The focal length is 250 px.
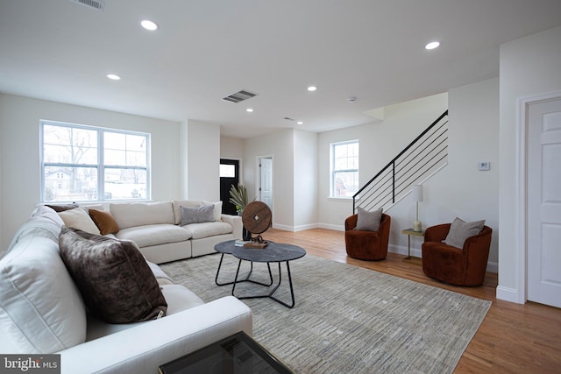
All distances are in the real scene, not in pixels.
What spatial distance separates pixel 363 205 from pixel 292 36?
4491 mm

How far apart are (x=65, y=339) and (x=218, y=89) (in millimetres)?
3661

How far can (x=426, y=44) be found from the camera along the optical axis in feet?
8.68

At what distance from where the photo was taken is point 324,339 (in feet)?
6.33

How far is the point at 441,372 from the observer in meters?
1.60

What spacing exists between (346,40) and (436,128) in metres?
3.18

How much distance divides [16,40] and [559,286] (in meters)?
6.00

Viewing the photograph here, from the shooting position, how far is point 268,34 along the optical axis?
8.14ft

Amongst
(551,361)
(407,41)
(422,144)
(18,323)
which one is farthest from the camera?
(422,144)

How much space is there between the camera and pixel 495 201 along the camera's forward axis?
338 centimetres

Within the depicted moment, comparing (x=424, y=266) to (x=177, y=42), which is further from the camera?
(x=424, y=266)

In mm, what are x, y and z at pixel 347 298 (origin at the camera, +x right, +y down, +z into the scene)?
(705, 1170, 2627)

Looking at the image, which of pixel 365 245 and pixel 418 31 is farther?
pixel 365 245

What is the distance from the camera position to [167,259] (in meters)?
3.75

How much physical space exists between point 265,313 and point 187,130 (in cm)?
464

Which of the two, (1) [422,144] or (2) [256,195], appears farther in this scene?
(2) [256,195]

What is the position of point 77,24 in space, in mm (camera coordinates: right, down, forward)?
(-1902, -1520, 2344)

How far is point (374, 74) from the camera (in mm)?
3361

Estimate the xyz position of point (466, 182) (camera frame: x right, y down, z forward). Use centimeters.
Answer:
(271, -6, 363)

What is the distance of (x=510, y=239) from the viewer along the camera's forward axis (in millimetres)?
2602

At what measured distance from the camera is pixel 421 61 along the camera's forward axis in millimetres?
3008

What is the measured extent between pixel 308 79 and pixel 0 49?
3573 millimetres

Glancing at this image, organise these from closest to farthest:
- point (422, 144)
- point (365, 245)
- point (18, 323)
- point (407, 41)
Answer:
point (18, 323) < point (407, 41) < point (365, 245) < point (422, 144)
